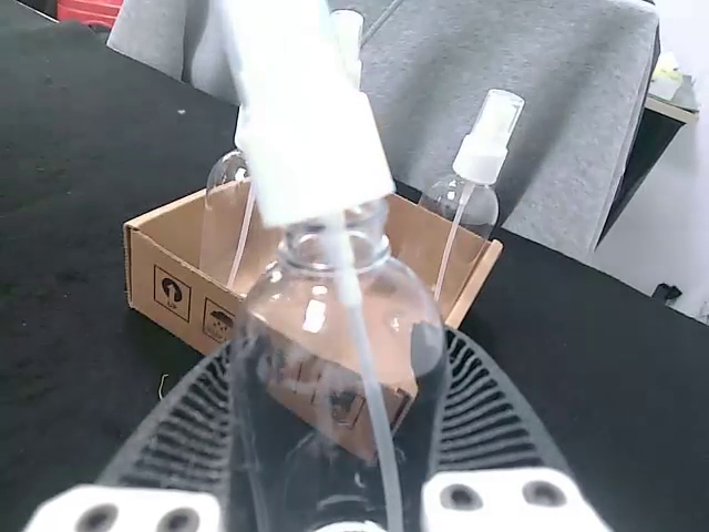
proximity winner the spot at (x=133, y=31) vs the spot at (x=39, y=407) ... The spot at (x=39, y=407)
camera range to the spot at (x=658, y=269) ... 1.636 m
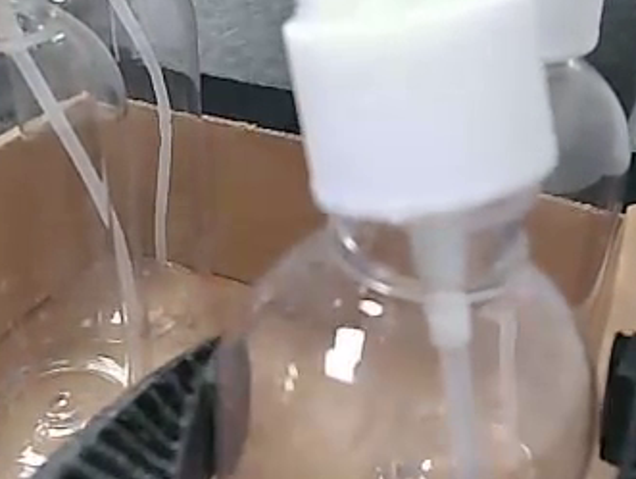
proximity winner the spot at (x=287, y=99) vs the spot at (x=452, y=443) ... The spot at (x=452, y=443)
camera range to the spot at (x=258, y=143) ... 0.204 m
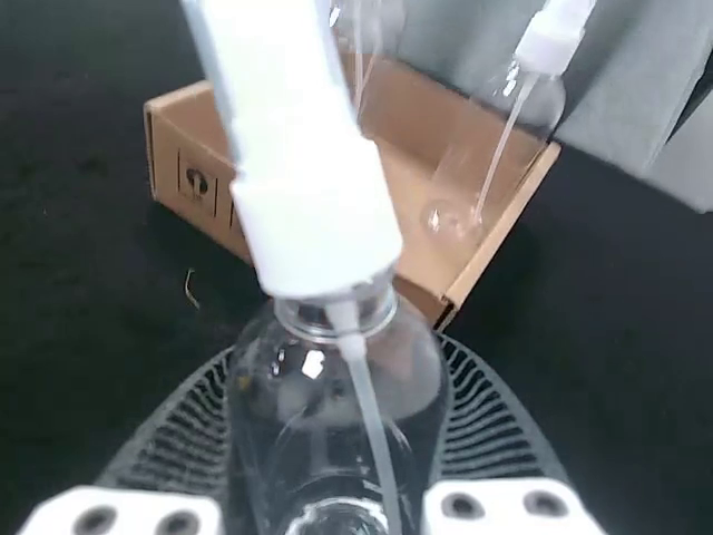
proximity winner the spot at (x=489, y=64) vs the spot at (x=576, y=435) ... The spot at (x=576, y=435)
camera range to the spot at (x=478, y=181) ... 0.246 m
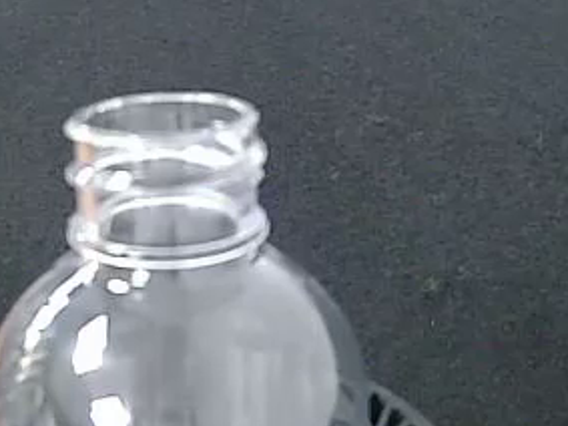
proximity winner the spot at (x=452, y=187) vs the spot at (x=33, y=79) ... The spot at (x=452, y=187)
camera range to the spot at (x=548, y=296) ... 0.234 m
